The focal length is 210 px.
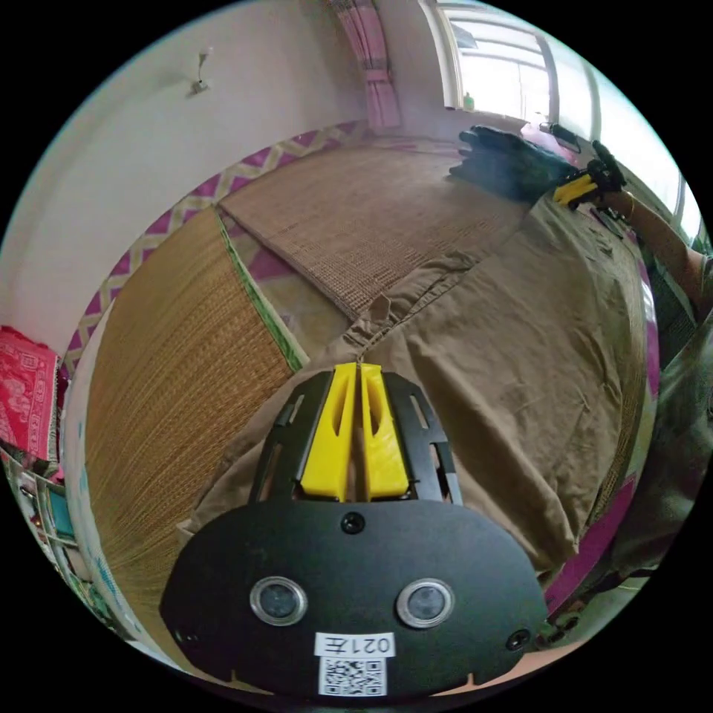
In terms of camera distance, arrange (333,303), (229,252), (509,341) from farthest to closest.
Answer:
(229,252), (333,303), (509,341)

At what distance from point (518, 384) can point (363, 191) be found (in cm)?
64.5

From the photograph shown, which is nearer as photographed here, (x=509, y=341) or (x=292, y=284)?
(x=509, y=341)

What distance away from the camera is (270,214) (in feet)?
1.830

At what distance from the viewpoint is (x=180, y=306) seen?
0.406 m

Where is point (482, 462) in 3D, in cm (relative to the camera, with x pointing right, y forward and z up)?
(11.9, 16.9, -9.7)

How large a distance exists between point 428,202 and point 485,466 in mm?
565

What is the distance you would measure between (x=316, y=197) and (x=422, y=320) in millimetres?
617

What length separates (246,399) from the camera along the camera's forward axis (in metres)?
0.255

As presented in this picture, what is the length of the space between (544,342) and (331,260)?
369mm

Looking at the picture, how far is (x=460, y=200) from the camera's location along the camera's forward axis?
406 mm

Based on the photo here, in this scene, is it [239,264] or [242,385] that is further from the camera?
[239,264]

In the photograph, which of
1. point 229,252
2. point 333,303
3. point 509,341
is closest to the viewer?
point 509,341

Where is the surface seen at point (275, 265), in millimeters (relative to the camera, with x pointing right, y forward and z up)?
(-182, 401, 208)

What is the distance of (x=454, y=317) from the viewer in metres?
0.243

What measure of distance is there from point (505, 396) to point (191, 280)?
2.415ft

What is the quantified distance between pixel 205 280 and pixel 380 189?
0.558 metres

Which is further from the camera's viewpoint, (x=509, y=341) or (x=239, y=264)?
(x=239, y=264)

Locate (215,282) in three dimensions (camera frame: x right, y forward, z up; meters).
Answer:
(-0.341, 0.403, 0.188)

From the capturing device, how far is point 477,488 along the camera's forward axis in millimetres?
159

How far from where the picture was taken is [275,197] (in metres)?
0.648

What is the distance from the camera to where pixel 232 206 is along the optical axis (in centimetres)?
77.5

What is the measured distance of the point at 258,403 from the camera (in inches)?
9.77
